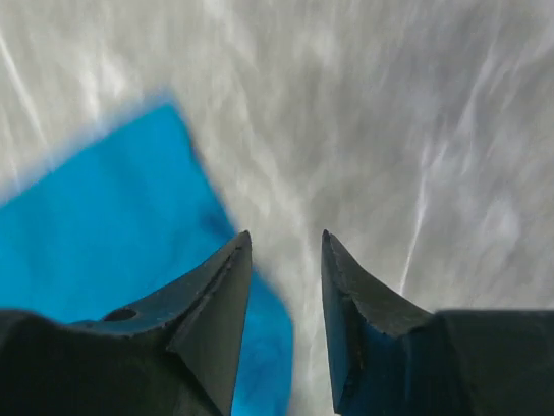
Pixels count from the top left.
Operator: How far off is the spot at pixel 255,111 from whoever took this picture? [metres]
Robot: Depth: 0.19 m.
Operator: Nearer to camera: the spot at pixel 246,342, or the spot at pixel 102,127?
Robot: The spot at pixel 102,127 is nearer the lens.
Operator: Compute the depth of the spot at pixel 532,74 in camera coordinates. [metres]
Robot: The depth is 0.19 m.
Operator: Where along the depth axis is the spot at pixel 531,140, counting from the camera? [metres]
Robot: Its depth is about 0.20 m.
